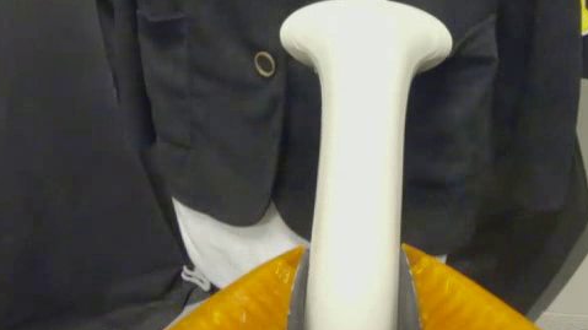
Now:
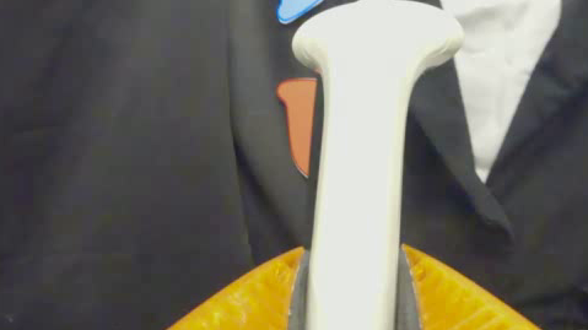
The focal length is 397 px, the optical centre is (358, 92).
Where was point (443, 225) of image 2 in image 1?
out of view
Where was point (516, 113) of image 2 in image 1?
out of view
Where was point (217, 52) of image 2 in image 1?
out of view
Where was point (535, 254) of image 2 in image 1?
out of view
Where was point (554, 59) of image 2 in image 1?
out of view
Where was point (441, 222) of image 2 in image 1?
out of view
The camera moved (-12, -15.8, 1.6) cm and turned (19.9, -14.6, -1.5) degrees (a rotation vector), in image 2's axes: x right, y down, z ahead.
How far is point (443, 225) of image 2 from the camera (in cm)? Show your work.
Same point in image 1: out of view, so can't triangulate
Depth by eye ≈ 34.7 cm
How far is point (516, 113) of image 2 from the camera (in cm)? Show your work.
Same point in image 1: out of view, so can't triangulate
Depth by eye ≈ 32.3 cm
